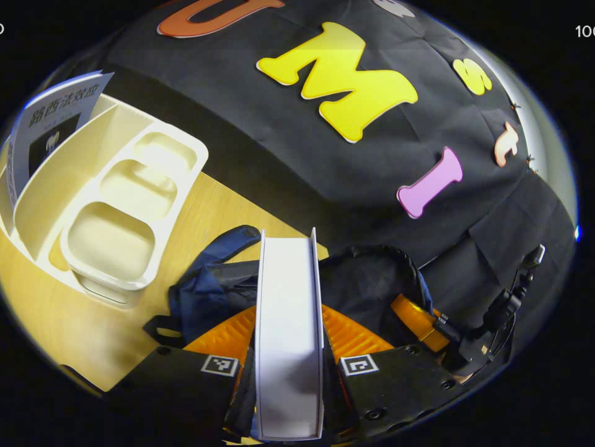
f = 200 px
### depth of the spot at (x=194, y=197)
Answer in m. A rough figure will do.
0.44 m

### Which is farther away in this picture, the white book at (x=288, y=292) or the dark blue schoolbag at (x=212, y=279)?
the dark blue schoolbag

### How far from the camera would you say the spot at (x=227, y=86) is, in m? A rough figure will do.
0.36 m

